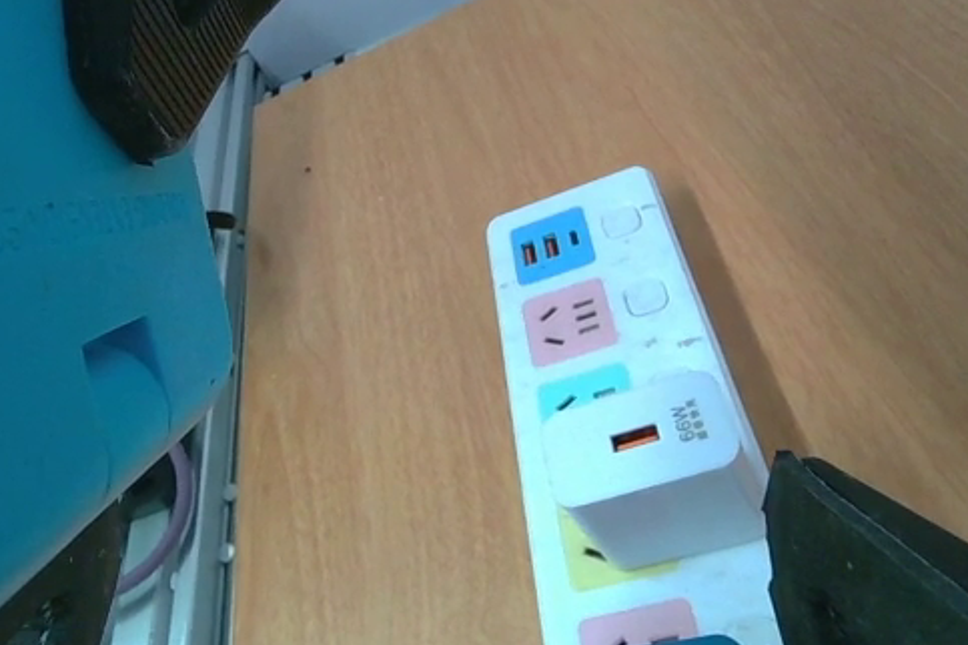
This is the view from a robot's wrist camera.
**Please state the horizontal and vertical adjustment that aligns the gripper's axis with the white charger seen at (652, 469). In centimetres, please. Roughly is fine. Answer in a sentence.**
The alignment correction needed for the white charger seen at (652, 469) in the gripper frame is 5 cm to the right and 7 cm down.

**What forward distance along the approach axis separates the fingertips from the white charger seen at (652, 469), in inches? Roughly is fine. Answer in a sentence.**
To be level with the white charger seen at (652, 469), the gripper must still advance 3 in.

